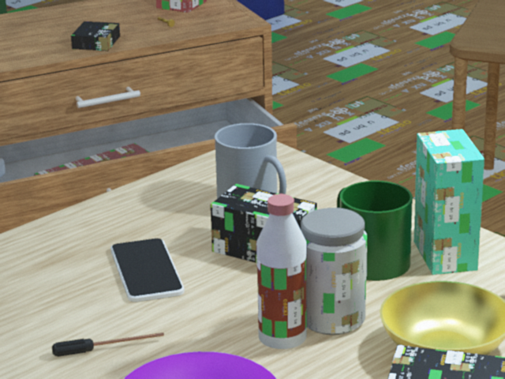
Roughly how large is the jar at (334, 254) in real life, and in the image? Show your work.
Physical size ~ 15.0 cm
Edges: (332, 207), (339, 334)
Size in pixels = sqrt((339 - 332)**2 + (334 - 207)**2) = 127 px
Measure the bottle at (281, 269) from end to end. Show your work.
Physical size ~ 18.6 cm
Edges: (281, 194), (281, 348)
Size in pixels = 348 - 194 = 154 px
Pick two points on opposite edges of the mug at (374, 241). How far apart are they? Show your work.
Physical size ~ 13.3 cm
Edges: (374, 181), (374, 280)
Size in pixels = 280 - 181 = 99 px
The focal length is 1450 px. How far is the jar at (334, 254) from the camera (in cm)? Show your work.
Depth = focal length * physical size / size in pixels = 1450 * 15.0 / 127 = 171.3 cm
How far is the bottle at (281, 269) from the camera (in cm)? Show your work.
Depth = focal length * physical size / size in pixels = 1450 * 18.6 / 154 = 175.1 cm
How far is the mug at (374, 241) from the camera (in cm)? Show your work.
Depth = focal length * physical size / size in pixels = 1450 * 13.3 / 99 = 194.8 cm
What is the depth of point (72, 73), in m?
2.566
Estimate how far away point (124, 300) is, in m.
1.808
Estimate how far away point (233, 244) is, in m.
1.893
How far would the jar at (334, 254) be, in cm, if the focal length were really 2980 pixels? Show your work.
Depth = focal length * physical size / size in pixels = 2980 * 15.0 / 127 = 352.0 cm
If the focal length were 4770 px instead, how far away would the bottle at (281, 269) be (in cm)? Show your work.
Depth = focal length * physical size / size in pixels = 4770 * 18.6 / 154 = 576.1 cm
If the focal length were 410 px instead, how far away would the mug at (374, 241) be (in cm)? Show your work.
Depth = focal length * physical size / size in pixels = 410 * 13.3 / 99 = 55.1 cm
